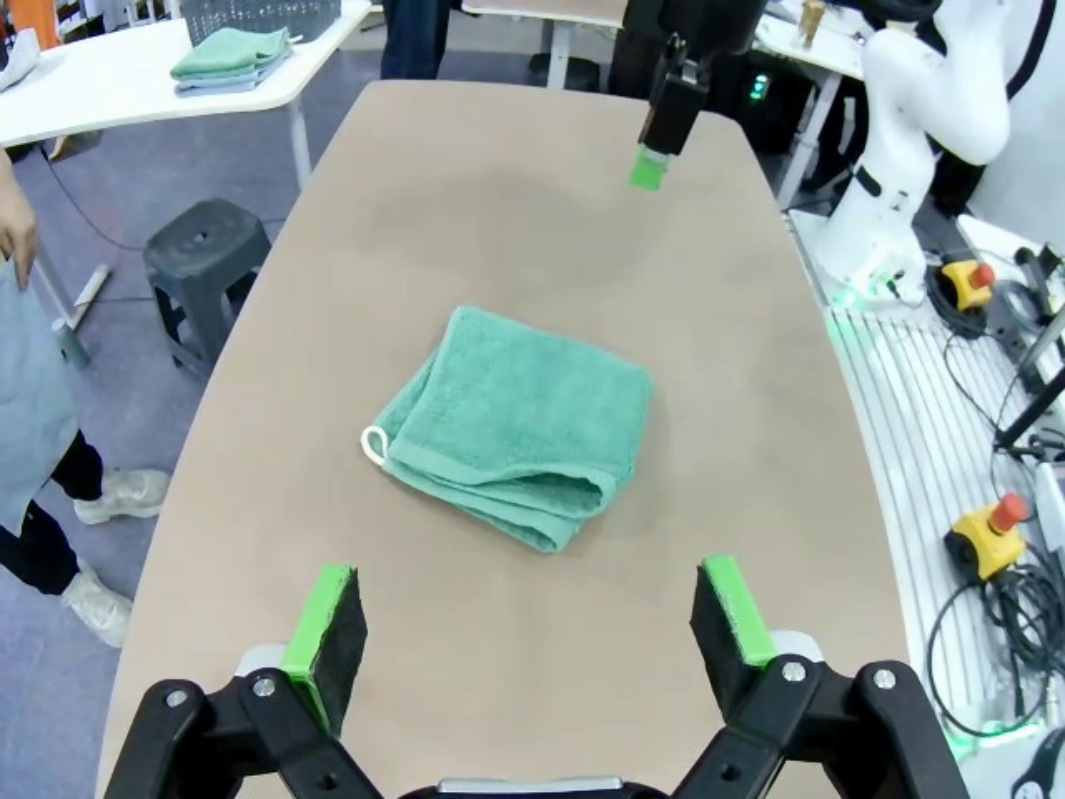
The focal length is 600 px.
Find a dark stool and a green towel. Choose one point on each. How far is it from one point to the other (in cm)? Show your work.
Dark stool: at (202, 262), depth ≈ 123.1 cm
Green towel: at (520, 420), depth ≈ 47.7 cm
Difference in the image plane ≈ 83.2 cm
Depth difference = 123.1 - 47.7 = 75.4 cm
Straight-line distance = √(difference in the image plane² + depth difference²) = √(83.2² + 75.4²) = 112.3 cm
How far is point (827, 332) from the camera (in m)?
0.585
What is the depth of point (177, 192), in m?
2.014
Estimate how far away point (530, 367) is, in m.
0.513
